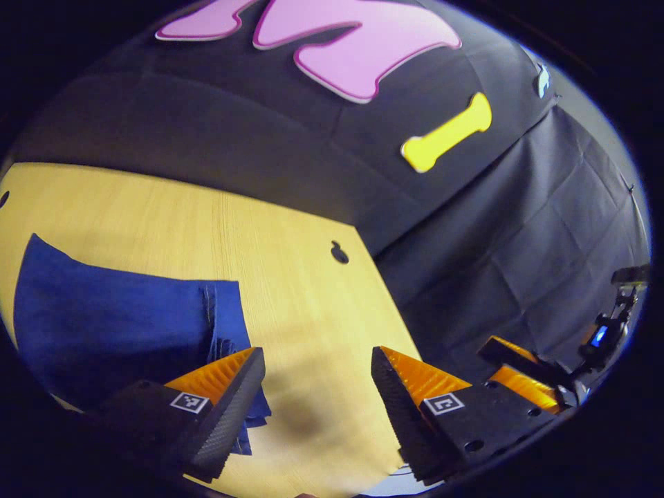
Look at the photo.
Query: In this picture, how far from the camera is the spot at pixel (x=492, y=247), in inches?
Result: around 27.2 inches
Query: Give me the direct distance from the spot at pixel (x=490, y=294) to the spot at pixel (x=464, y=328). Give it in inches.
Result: around 7.2 inches
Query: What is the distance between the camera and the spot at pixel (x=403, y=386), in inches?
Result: around 3.1 inches
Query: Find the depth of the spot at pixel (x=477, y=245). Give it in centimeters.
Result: around 72.3 centimeters
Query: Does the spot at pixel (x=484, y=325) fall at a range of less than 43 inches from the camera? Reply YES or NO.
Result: YES
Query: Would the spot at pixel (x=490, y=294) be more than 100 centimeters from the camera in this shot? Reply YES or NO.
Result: NO
